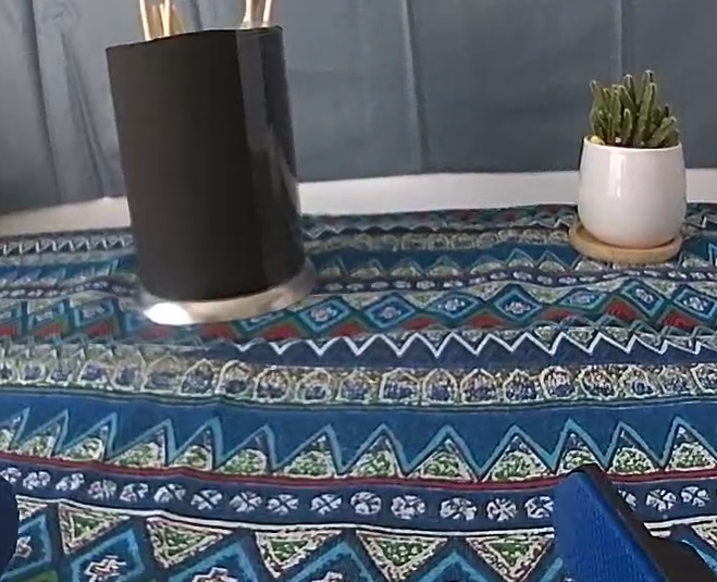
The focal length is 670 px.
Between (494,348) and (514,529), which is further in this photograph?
(494,348)

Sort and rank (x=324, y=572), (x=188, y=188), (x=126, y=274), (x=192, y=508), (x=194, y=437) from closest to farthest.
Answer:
(x=324, y=572) → (x=192, y=508) → (x=194, y=437) → (x=188, y=188) → (x=126, y=274)

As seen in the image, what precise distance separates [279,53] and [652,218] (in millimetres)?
256

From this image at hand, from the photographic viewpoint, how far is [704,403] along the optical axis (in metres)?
0.259

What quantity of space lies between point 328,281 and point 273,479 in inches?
7.91

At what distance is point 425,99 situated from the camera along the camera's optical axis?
2.027 feet

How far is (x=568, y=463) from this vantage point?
0.233 metres

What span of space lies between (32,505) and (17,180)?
59.4 centimetres

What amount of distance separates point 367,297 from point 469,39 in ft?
1.061

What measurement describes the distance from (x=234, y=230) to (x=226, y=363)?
90mm

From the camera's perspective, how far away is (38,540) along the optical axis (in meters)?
0.204

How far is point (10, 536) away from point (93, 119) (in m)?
0.652

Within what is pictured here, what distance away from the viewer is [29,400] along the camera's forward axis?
0.296 meters

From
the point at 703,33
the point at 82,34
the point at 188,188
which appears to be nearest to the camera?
the point at 188,188

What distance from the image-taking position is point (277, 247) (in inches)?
15.37

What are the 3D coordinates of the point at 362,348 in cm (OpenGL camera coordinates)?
(0.2, -2.7, -31.4)

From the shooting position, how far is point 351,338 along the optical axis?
0.321 metres

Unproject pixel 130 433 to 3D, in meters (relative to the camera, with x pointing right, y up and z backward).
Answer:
(-0.096, -0.061, -0.270)

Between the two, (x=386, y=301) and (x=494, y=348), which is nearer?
(x=494, y=348)

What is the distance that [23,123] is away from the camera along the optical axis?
2.230 feet

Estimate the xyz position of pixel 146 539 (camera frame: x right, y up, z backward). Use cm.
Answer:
(-6.9, -8.3, -20.6)

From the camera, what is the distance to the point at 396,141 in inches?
25.12

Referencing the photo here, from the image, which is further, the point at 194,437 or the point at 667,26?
the point at 667,26
